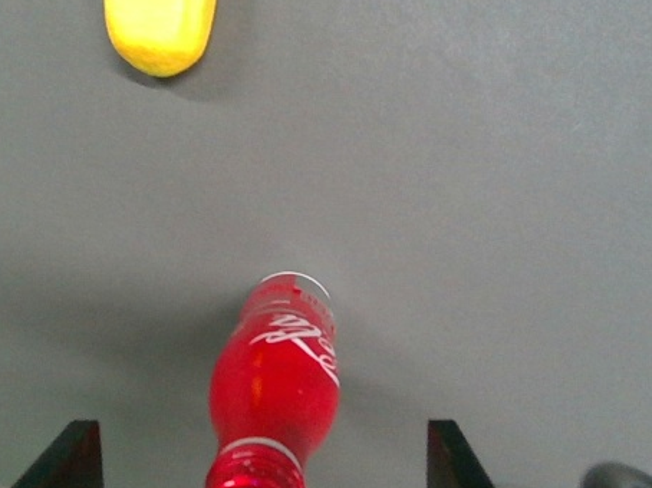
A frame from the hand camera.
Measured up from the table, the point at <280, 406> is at 0.151m.
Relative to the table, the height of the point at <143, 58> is 0.029m.
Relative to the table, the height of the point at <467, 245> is 0.000m.
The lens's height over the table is 0.311m.
